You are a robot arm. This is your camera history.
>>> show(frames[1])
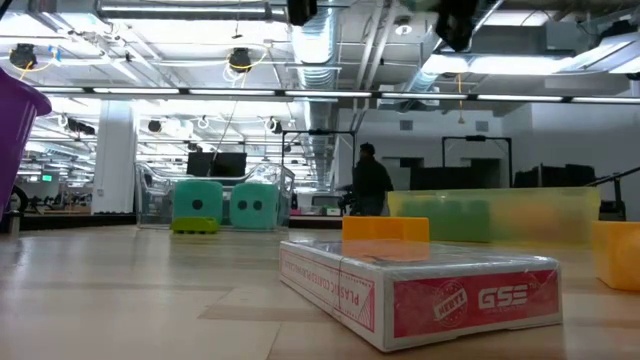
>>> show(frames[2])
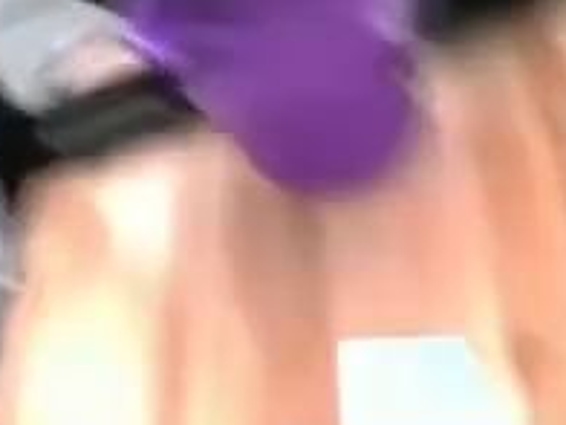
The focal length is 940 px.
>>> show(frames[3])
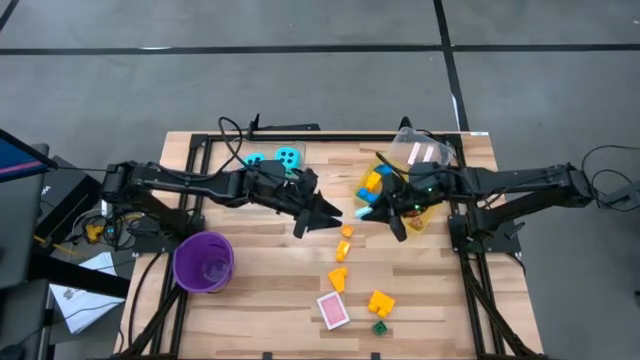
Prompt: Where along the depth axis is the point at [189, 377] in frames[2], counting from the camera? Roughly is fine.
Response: 52 cm

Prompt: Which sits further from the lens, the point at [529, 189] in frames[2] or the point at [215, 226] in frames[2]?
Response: the point at [215, 226] in frames[2]

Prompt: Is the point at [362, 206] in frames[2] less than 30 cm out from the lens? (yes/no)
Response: no

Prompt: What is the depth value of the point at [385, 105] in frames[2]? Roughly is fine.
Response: 54 cm

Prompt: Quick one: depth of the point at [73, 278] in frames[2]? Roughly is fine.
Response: 63 cm

